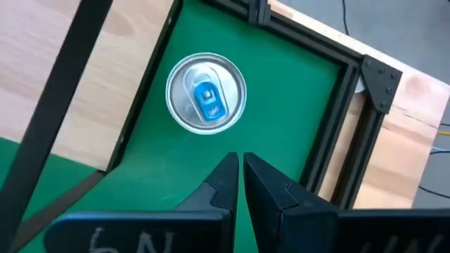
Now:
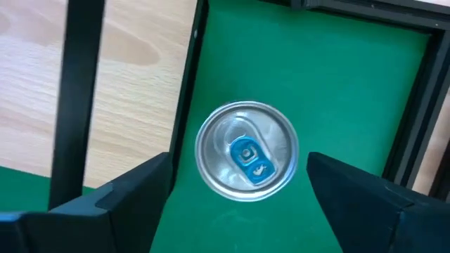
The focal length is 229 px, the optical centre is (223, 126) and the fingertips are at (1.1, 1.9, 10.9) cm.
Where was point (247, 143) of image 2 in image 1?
[209, 86]
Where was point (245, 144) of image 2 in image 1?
[208, 86]
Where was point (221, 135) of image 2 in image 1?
[190, 76]
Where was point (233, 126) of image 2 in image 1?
[200, 72]
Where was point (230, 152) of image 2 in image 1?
[195, 90]
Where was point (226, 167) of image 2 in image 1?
[187, 104]
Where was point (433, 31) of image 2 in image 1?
[341, 64]
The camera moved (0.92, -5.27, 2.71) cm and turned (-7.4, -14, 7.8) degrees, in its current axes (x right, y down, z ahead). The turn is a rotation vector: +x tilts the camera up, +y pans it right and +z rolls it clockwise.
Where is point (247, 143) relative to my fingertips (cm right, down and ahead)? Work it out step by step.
Match in image 1: (209, 86)
Lens distortion: small
Corrected for the turn = (209, 86) rotated by (7.4, 14, -7.8) degrees = (258, 52)
Disparity in y = 52 - 143 = -91 px
Pixels from centre = 52 - 126 = -74 px
Depth = (focal length * move down - pixels from centre * move ahead) / disparity = (229 * (-5.27) - (-74) * 2.71) / (-91) = (-1206.83 - (-200.54)) / (-91) = -1006.29 / (-91) = 11.1 cm
Right of the camera = (x - centre x) * depth / focal length = (247 - 223) * 11.1 / 229 = 1.2 cm
Down from the camera = (y - centre y) * depth / focal length = (143 - 126) * 11.1 / 229 = 0.8 cm
From the fingertips = (right, down, depth) - fingertips = (1.2, 0.8, 11.1) - (1.1, 1.9, 10.9) = (0.1, -1.1, 0.2) cm
Is that point where the fingertips would close? maybe
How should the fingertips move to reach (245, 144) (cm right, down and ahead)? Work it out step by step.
Match in image 1: (208, 86)
Lens distortion: small
Corrected for the turn = (208, 86) rotated by (7.4, 14, -7.8) degrees = (257, 53)
Disparity in y = 53 - 144 = -91 px
Pixels from centre = 53 - 126 = -73 px
Depth = (focal length * move down - pixels from centre * move ahead) / disparity = (229 * (-5.27) - (-73) * 2.71) / (-91) = (-1206.83 - (-197.83)) / (-91) = -1009 / (-91) = 11.1 cm
Right of the camera = (x - centre x) * depth / focal length = (245 - 223) * 11.1 / 229 = 1.1 cm
Down from the camera = (y - centre y) * depth / focal length = (144 - 126) * 11.1 / 229 = 0.9 cm
From the fingertips = (right, down, depth) - fingertips = (1.1, 0.9, 11.1) - (1.1, 1.9, 10.9) = (0.0, -1.0, 0.2) cm
Is that point where the fingertips would close? maybe
